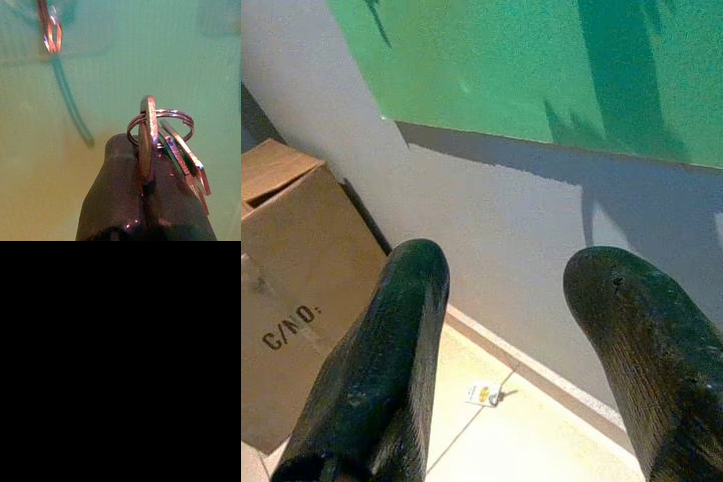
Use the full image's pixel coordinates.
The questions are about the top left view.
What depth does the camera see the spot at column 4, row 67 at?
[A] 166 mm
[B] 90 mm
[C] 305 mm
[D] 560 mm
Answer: [B]
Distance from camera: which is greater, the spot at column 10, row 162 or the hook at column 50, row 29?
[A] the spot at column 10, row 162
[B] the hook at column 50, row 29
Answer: [A]
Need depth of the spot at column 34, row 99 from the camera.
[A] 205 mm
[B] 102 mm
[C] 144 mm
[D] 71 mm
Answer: [B]
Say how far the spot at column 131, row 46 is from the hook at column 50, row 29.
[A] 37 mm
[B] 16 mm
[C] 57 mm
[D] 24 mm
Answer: [A]
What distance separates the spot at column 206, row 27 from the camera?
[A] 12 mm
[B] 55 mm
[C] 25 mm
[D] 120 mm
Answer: [D]
